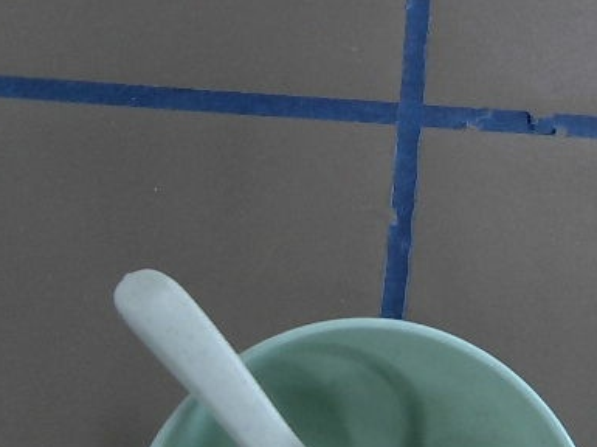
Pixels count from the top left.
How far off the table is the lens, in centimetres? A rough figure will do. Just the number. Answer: 27
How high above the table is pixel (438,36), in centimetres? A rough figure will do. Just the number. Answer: 0
